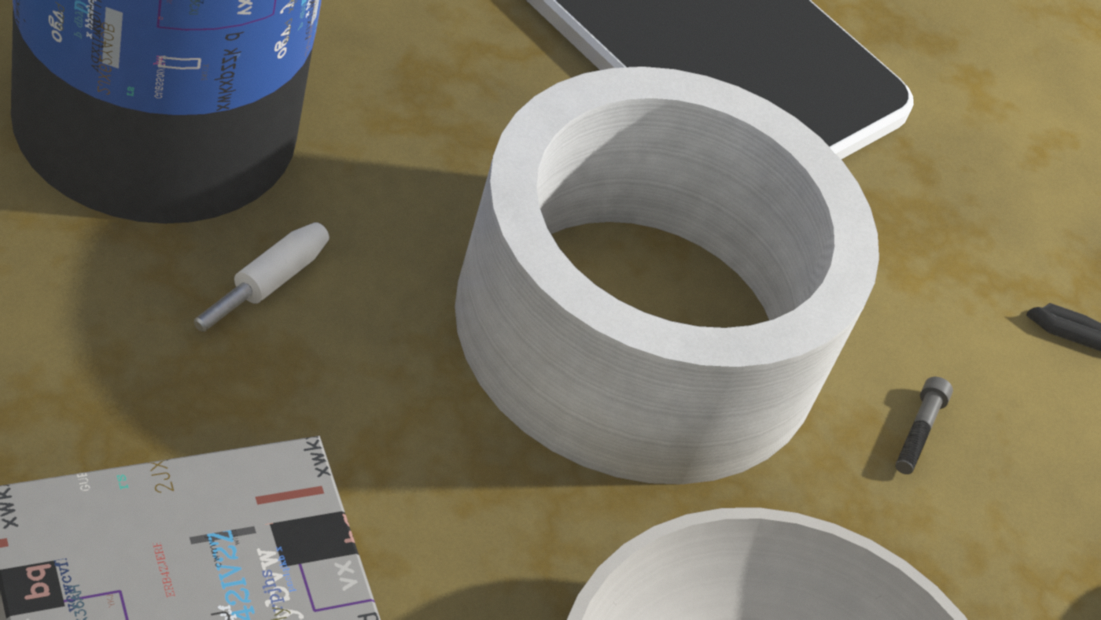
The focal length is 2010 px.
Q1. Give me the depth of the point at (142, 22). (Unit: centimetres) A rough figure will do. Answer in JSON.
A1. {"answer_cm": 47}

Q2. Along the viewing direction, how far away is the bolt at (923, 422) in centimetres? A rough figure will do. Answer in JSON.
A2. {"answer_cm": 52}

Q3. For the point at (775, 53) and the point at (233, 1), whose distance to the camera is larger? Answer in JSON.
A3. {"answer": "point at (775, 53)"}

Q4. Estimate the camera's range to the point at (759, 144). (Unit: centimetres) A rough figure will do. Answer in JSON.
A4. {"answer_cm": 52}

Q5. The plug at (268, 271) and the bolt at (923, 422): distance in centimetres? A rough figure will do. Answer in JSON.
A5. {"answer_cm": 17}

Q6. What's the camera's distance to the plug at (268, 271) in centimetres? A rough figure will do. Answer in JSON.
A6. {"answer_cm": 51}

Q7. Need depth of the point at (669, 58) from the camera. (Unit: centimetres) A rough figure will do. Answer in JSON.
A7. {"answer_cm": 59}

